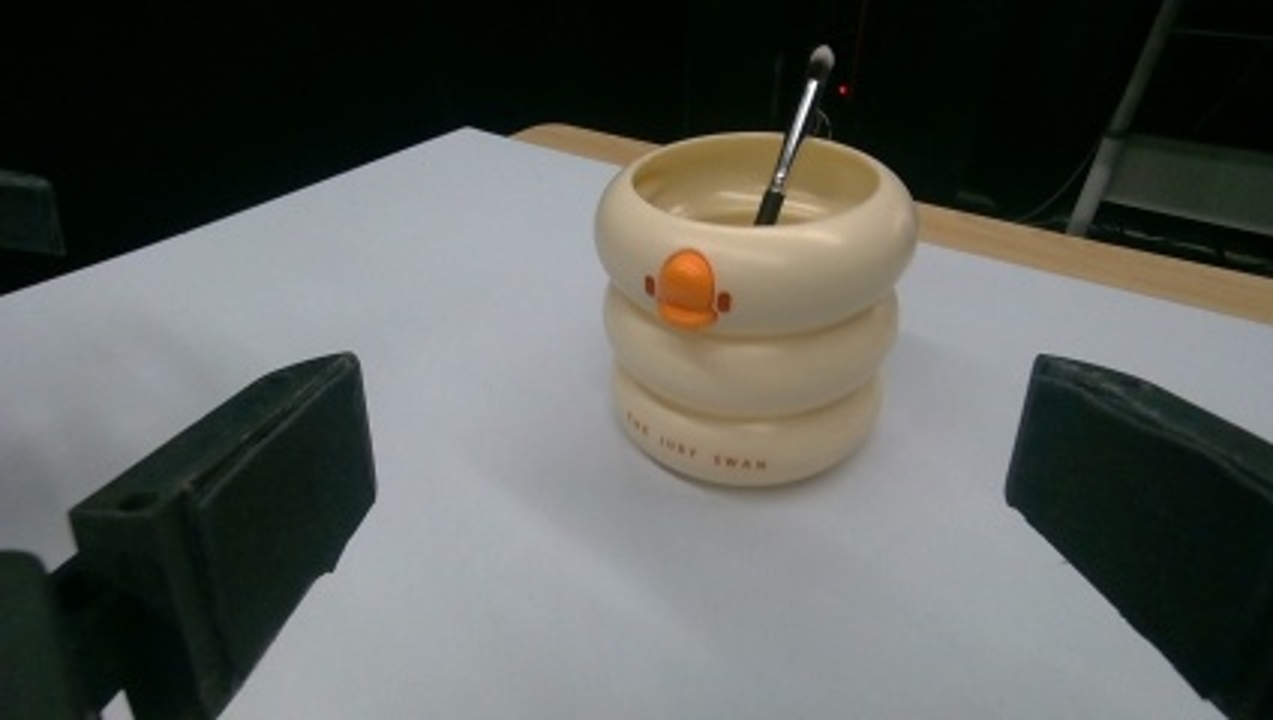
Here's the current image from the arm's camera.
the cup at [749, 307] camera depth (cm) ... 17.8
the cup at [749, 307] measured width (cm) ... 9.5
